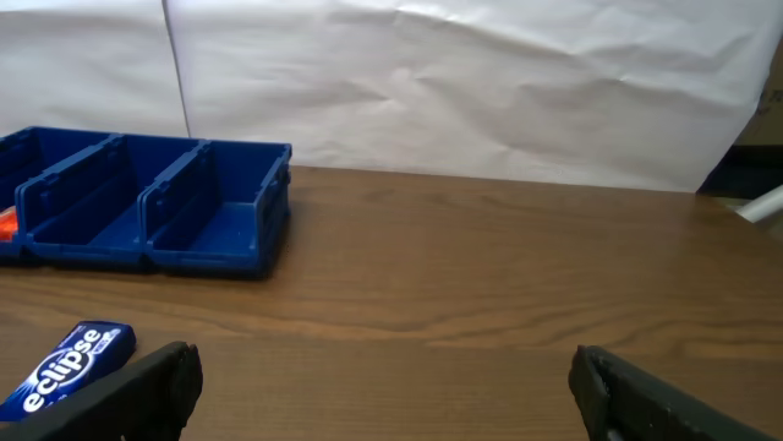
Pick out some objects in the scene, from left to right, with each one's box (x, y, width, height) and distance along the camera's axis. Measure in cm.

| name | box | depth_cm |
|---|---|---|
| blue eclipse gum pack | [0, 321, 136, 100] | 26.6 |
| blue plastic bin | [0, 127, 110, 133] | 43.4 |
| blue plastic bin | [16, 134, 187, 133] | 39.4 |
| blue plastic bin | [141, 141, 150, 133] | 48.2 |
| white tube | [737, 185, 46, 38] | 74.7 |

